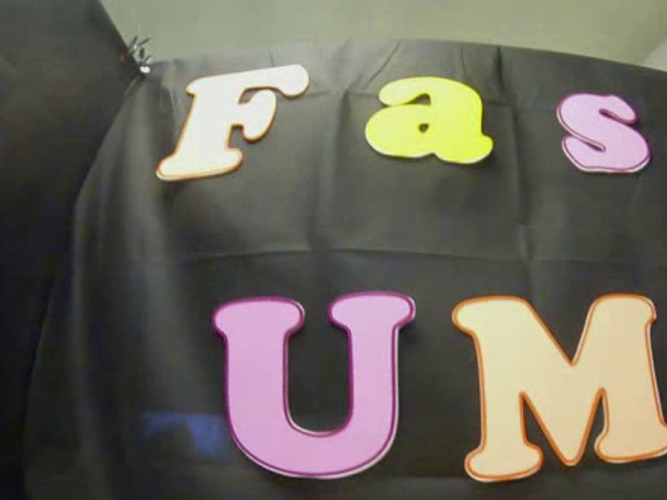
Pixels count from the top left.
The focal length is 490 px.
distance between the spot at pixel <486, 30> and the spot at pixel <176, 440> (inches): 75.0
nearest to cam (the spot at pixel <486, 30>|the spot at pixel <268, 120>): spot at pixel <268, 120>
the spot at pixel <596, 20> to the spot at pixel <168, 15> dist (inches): 66.2
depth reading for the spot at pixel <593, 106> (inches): 32.7
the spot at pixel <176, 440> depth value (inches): 24.9
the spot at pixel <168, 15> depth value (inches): 69.3
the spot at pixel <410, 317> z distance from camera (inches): 26.3
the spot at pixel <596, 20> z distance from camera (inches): 58.7
